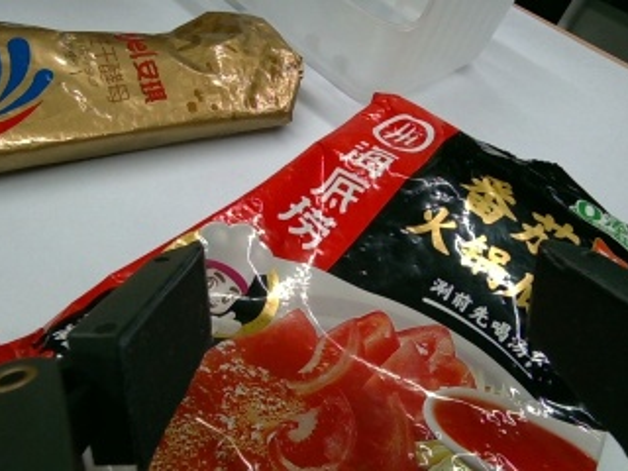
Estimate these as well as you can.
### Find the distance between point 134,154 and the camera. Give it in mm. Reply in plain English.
The distance between the lens and point 134,154 is 200 mm.

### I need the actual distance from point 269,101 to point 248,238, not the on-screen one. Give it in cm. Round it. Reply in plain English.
The distance of point 269,101 from point 248,238 is about 10 cm.

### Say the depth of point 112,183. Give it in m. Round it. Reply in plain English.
Point 112,183 appears at a camera distance of 0.19 m.

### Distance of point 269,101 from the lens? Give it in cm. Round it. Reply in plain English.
In camera coordinates, point 269,101 has a depth of 21 cm.

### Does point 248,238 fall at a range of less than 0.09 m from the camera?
No

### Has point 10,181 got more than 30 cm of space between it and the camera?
No

